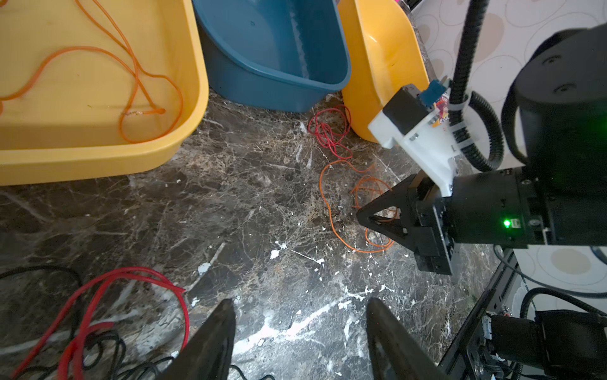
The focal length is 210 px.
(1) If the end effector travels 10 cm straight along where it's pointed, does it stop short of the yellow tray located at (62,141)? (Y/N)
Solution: N
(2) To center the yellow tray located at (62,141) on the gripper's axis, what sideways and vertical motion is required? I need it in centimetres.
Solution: left: 15.8, up: 5.1
